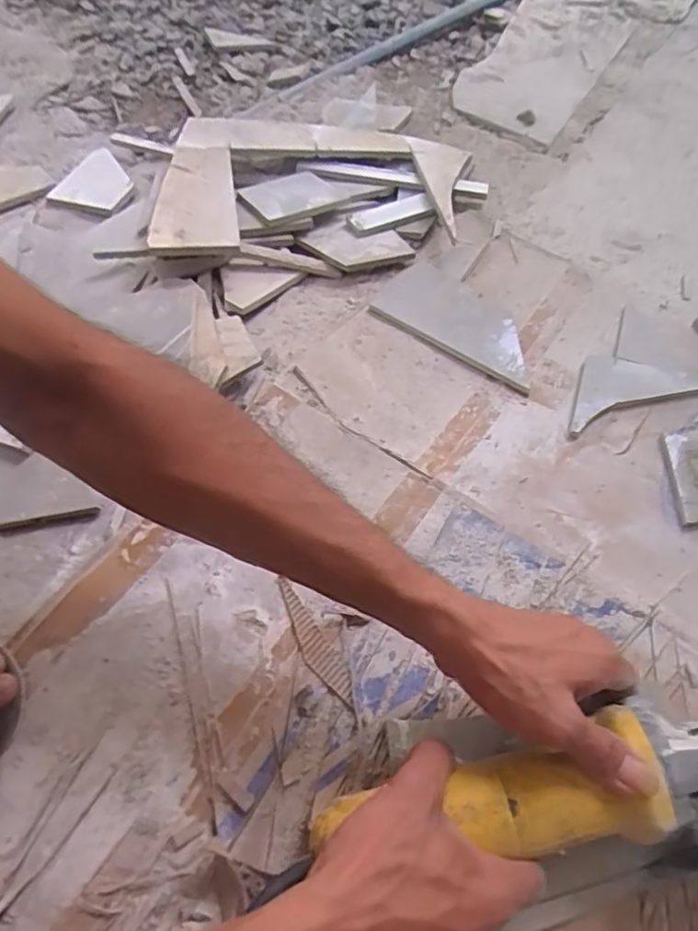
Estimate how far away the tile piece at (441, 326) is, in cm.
63.7
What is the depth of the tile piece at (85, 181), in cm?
72.9
